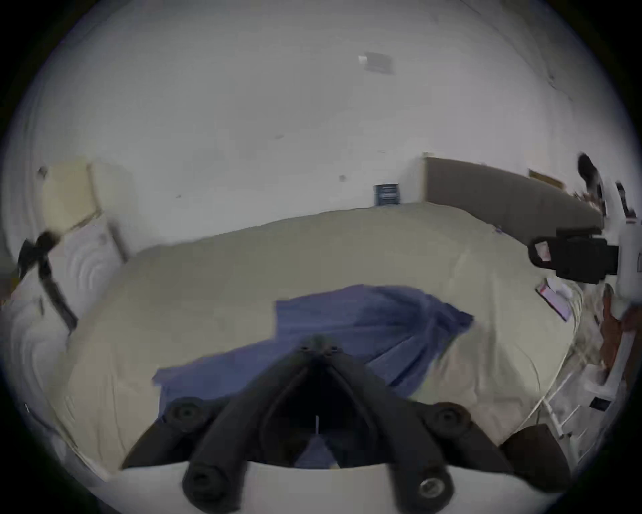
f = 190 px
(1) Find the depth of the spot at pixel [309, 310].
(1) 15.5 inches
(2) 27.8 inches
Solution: 1
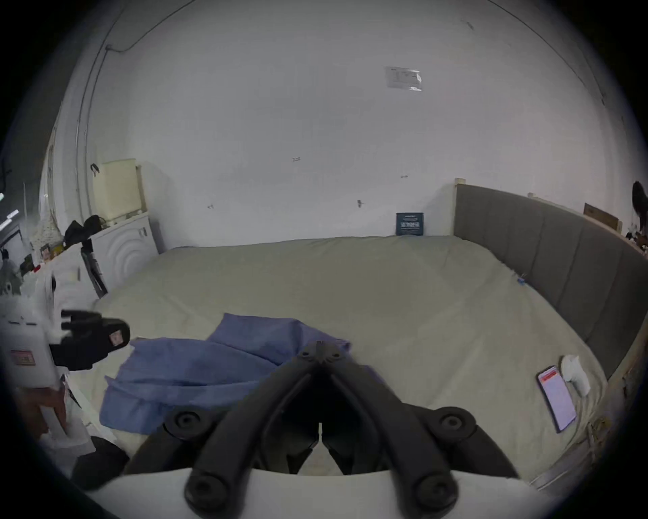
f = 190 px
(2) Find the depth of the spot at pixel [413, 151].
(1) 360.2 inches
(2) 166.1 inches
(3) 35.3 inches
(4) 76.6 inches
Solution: 3
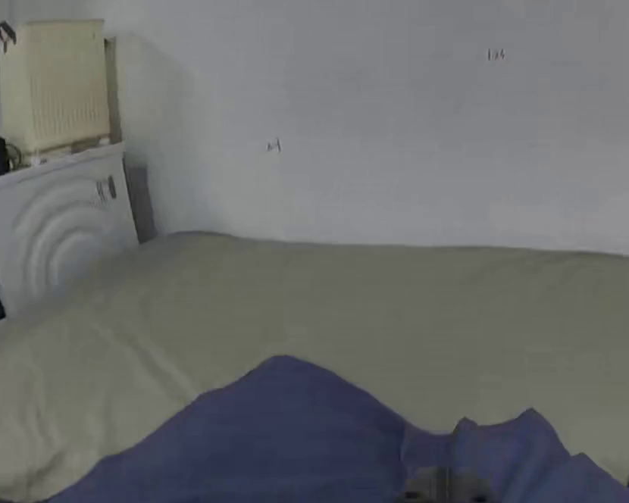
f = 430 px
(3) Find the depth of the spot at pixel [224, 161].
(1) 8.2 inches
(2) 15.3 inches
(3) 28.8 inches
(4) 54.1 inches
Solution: 4
